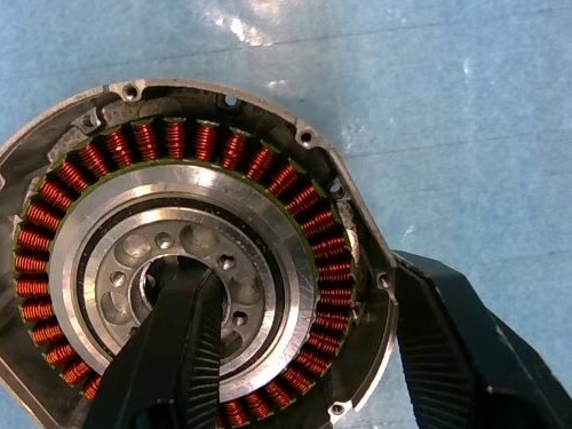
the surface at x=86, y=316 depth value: 10.6 cm.
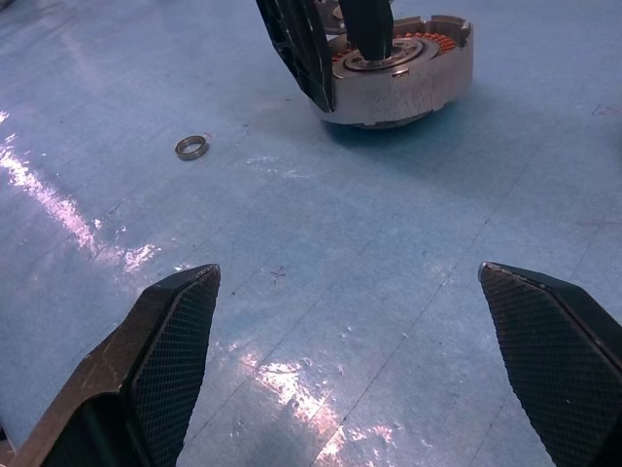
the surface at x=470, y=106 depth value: 23.0 cm.
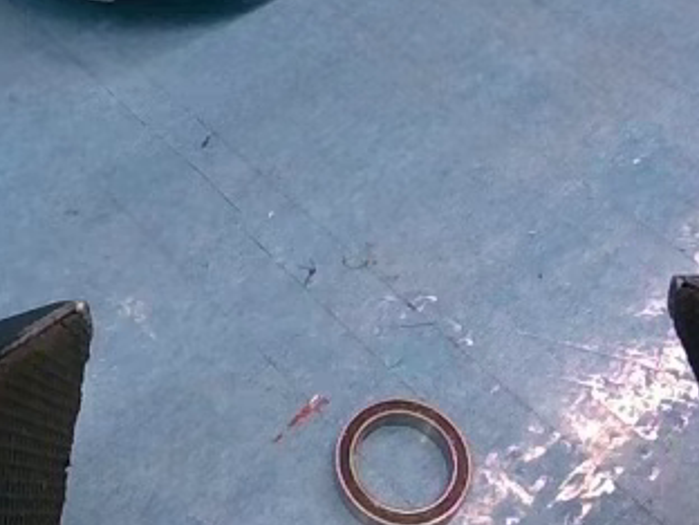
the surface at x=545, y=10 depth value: 20.4 cm.
